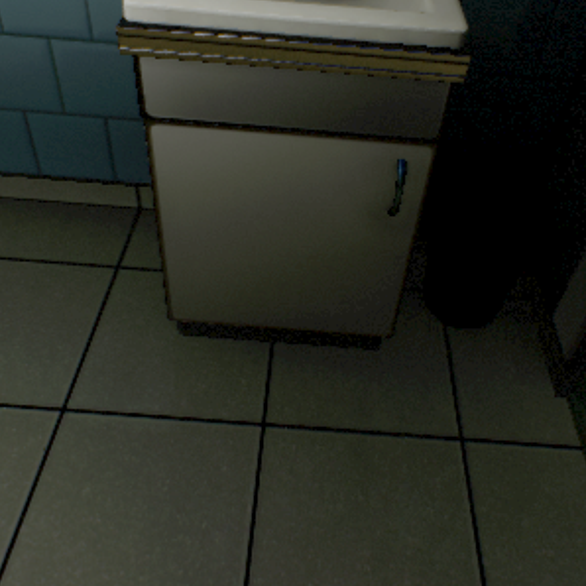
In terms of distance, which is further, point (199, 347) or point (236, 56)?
point (199, 347)

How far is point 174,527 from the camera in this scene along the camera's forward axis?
1455 mm

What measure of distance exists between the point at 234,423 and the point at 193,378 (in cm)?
18

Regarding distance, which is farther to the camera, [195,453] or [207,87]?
[195,453]

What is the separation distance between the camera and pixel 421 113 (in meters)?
1.18

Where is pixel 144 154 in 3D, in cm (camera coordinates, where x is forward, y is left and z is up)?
(201, 48, 46)

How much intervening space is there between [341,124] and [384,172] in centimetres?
15

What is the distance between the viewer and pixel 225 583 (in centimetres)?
139

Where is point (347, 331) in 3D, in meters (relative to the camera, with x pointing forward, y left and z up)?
(1.69, -0.15, -0.09)

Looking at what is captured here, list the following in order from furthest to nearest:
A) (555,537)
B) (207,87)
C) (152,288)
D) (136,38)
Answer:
(152,288) > (555,537) > (207,87) > (136,38)

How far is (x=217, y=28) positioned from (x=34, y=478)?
1.09 meters

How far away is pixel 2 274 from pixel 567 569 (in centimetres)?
169

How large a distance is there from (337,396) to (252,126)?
2.58 ft

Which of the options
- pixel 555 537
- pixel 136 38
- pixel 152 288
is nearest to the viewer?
pixel 136 38

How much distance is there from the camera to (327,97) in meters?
1.16

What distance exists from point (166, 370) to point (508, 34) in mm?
1298

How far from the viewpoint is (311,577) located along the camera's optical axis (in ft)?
4.59

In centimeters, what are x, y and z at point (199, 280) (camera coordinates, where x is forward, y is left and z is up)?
(158, 23, 4)

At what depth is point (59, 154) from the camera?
2.03 meters

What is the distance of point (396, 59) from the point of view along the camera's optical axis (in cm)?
104

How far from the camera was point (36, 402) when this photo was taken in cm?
165

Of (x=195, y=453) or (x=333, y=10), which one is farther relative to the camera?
(x=195, y=453)

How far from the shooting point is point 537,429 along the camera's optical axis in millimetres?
1658
